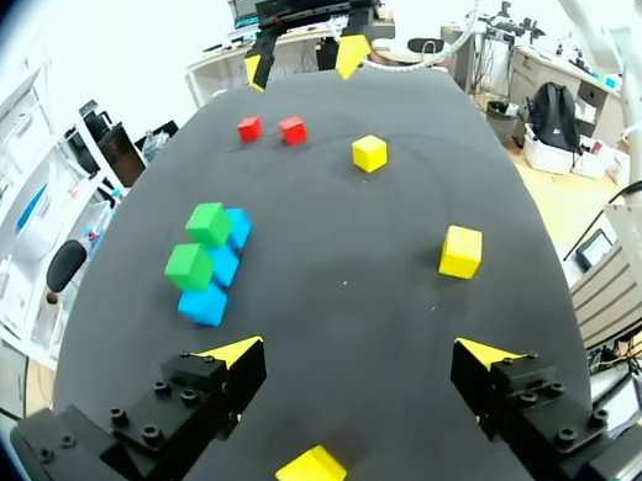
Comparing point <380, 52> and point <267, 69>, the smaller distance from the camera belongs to point <267, 69>.
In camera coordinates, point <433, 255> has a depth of 221mm.
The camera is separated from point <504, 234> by 217mm.
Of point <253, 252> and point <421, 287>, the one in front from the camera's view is point <421, 287>.
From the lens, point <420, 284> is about 207mm away.
